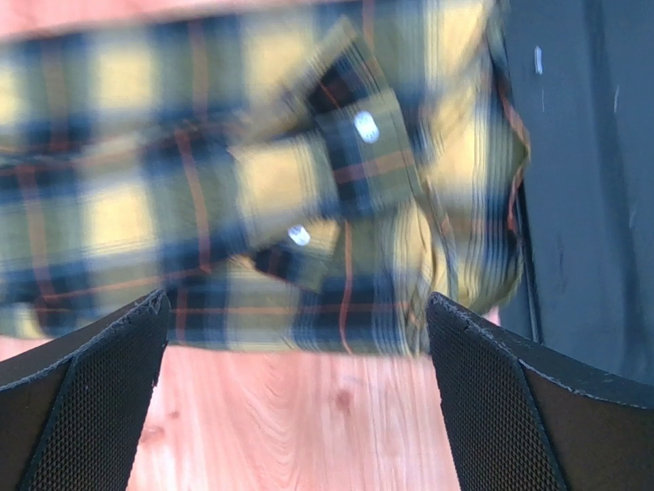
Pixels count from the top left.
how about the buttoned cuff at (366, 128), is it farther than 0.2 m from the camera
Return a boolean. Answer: true
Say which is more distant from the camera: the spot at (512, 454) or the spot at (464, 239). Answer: the spot at (464, 239)
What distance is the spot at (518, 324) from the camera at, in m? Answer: approx. 0.308 m
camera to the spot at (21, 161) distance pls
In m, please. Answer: approx. 0.346 m
